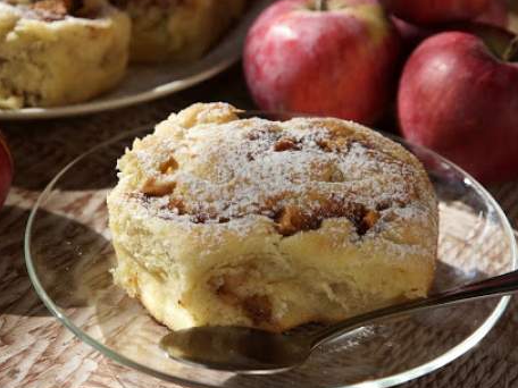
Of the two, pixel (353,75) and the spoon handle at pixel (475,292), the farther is pixel (353,75).
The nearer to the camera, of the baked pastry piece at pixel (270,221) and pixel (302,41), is the baked pastry piece at pixel (270,221).
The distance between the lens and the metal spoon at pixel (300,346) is 47.8 cm.
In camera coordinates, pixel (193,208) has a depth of 49.5 cm.
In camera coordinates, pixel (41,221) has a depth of 53.5 cm.
